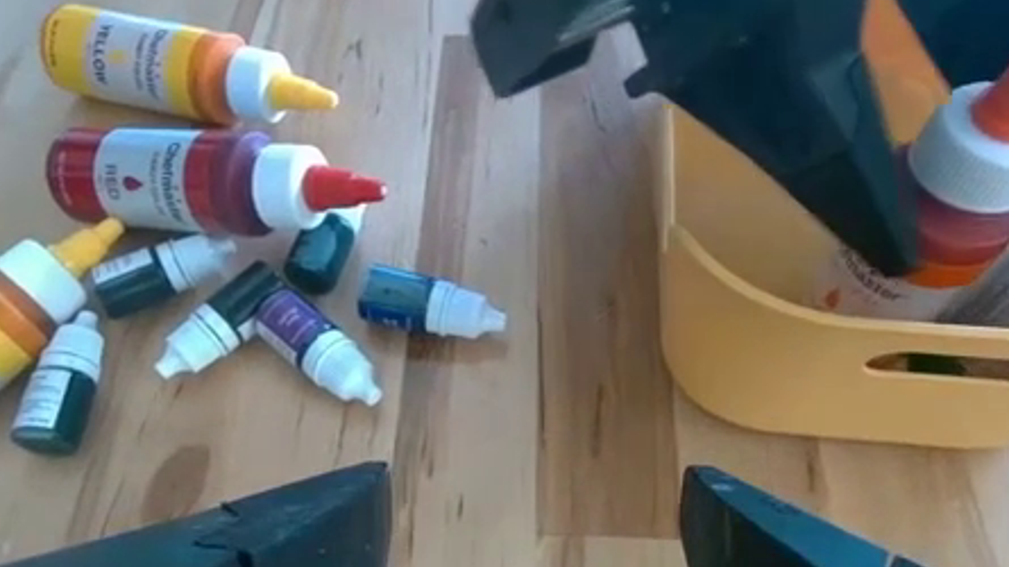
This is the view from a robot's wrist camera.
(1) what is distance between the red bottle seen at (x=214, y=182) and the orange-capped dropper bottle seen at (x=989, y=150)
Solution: 0.21 meters
